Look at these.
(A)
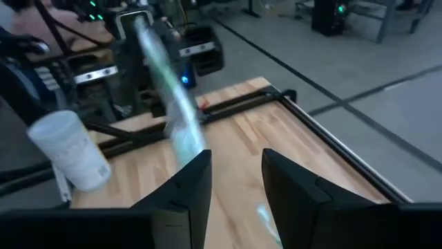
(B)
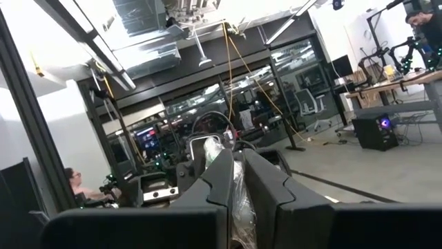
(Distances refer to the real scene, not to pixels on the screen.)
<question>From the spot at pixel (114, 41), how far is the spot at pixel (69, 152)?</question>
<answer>1.75 meters</answer>
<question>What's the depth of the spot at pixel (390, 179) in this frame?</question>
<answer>2.36 meters</answer>
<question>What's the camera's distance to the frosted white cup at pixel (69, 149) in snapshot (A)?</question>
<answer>0.53 meters</answer>
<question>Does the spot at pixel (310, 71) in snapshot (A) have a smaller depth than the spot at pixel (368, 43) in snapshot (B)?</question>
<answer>yes</answer>
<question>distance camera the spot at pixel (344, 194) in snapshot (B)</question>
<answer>2.44 meters</answer>
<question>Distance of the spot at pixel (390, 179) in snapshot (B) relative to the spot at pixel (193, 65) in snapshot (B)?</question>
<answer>3.89 meters</answer>
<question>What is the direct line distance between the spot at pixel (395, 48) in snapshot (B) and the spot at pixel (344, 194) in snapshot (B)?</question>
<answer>2.21 meters</answer>
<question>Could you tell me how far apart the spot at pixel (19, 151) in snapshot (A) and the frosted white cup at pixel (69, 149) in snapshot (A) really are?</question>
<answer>0.48 meters</answer>
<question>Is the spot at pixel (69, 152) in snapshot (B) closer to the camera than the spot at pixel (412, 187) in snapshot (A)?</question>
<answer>no</answer>
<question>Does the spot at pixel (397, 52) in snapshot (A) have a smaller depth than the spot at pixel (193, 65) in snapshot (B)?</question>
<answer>yes</answer>
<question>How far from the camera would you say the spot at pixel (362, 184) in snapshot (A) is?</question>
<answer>0.54 meters</answer>
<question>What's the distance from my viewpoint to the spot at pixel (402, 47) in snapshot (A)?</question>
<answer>2.72 meters</answer>
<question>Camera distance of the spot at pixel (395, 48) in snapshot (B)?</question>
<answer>3.09 meters</answer>
